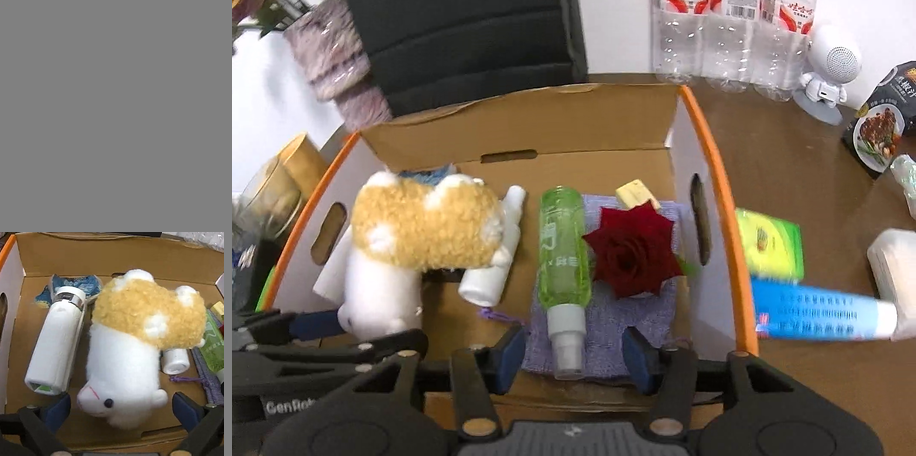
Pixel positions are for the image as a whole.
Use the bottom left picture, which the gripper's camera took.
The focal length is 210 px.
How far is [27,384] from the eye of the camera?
0.450 ft

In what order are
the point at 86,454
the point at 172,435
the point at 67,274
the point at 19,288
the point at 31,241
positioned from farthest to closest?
the point at 67,274, the point at 19,288, the point at 31,241, the point at 172,435, the point at 86,454

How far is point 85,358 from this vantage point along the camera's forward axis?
0.657 ft

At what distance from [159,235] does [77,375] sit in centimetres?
27.7

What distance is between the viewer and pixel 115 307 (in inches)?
5.35

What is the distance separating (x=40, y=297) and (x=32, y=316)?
28 mm

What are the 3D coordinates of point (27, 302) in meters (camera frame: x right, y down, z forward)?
(-0.103, -0.051, 0.232)

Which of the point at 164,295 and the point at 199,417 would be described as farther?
the point at 164,295

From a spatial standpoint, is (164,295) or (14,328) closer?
(164,295)

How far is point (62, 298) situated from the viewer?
0.174 meters

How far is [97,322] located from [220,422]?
0.104m

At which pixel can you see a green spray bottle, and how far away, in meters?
[216,346], 0.200 meters

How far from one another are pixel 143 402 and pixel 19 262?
0.724 feet

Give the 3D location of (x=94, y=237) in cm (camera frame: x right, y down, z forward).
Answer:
(-2.1, -12.4, 21.6)

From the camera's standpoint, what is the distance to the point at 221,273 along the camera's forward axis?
0.284 meters

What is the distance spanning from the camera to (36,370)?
0.135 meters

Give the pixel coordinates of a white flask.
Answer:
[54,340]

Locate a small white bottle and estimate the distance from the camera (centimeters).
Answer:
(175,361), 18.3 centimeters

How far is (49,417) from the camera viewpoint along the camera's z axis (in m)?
0.100

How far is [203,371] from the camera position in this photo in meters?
0.205
